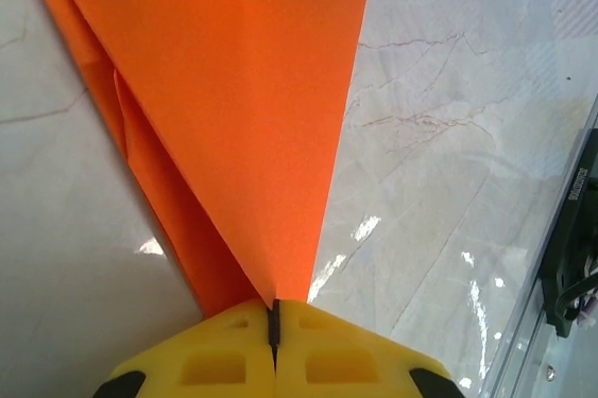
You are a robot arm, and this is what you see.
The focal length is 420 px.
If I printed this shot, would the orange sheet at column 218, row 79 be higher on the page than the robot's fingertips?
Yes.

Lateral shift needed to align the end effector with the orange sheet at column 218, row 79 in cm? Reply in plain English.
1.2cm to the left, roughly.

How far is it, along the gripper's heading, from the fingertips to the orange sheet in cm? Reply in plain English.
It's 1.9cm.

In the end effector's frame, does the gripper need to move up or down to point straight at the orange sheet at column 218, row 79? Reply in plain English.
Move the gripper up.

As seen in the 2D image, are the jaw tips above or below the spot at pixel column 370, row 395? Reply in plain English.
The jaw tips appear above the spot at pixel column 370, row 395 in the 2D image.

